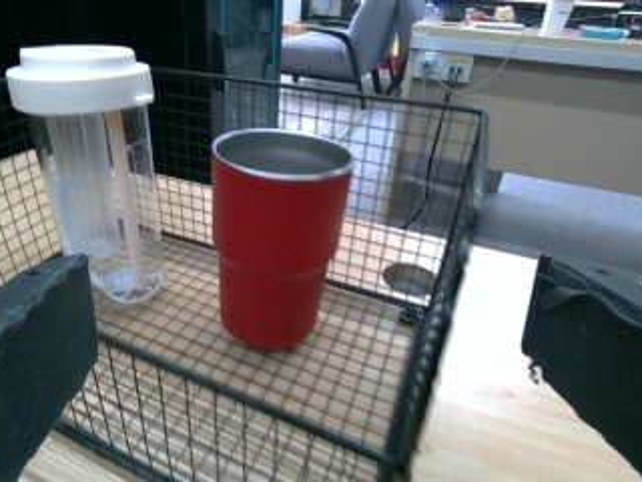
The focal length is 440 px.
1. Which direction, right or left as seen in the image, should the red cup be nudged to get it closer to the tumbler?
left
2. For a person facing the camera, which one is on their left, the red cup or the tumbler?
the red cup
